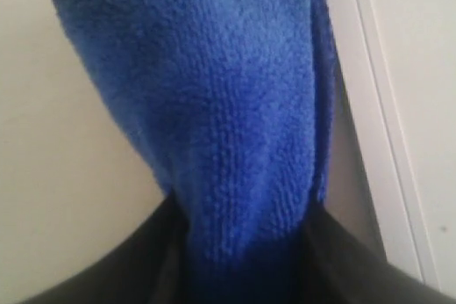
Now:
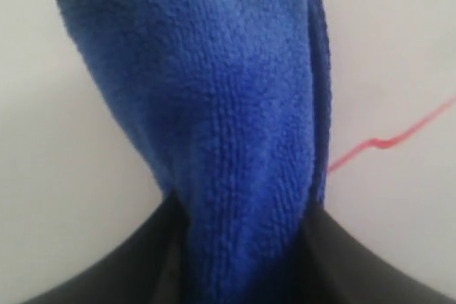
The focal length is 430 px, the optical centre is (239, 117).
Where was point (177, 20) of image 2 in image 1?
moved
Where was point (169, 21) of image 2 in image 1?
moved
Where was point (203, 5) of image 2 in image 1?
moved
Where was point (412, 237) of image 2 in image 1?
out of view
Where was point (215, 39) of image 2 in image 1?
moved
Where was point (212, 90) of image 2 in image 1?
moved
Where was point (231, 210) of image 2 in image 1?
moved
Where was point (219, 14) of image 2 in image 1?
moved
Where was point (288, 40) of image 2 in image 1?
moved
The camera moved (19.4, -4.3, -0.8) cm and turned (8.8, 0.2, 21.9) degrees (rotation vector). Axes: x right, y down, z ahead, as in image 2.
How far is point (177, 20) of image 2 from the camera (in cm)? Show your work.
Same point in image 1: it moved, so can't triangulate
Depth ≈ 8.8 cm
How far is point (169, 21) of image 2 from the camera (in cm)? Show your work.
Same point in image 1: it moved, so can't triangulate
Depth ≈ 8.8 cm
